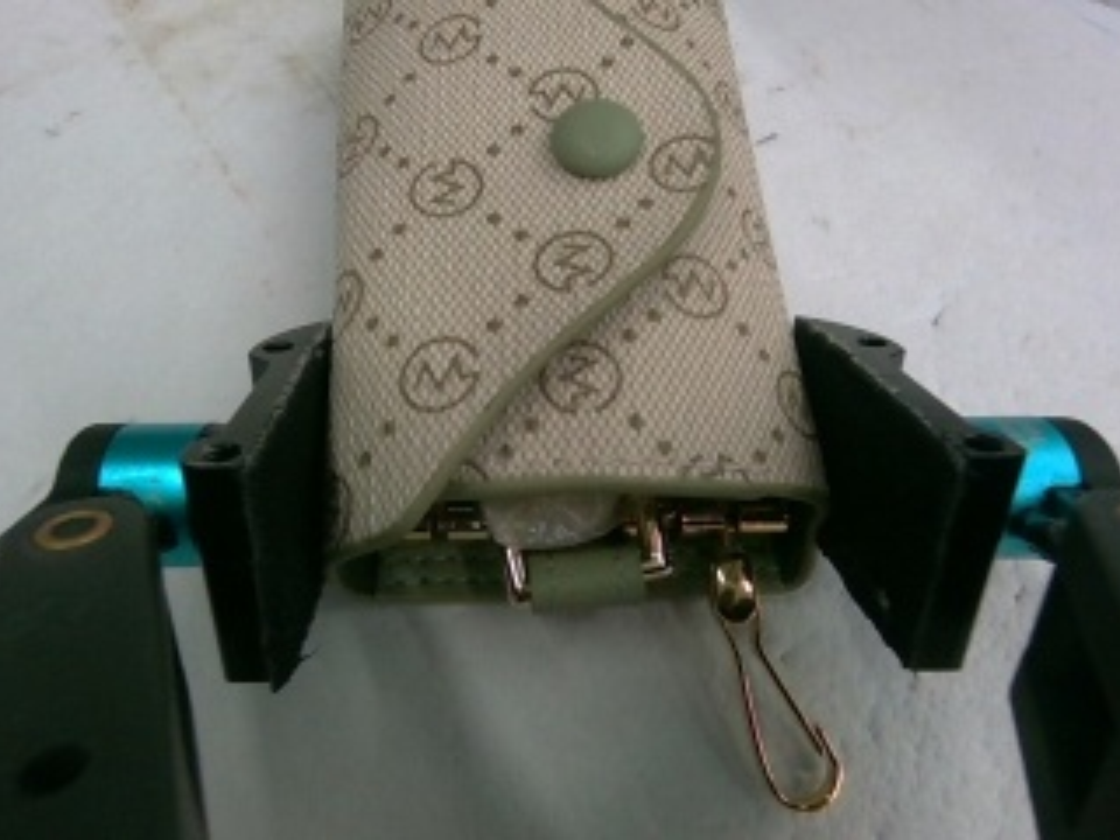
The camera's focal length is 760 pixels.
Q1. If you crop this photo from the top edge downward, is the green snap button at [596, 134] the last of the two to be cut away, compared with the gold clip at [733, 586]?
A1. no

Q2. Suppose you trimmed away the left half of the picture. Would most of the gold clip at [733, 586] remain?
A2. yes

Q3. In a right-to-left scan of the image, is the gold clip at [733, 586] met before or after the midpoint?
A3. before

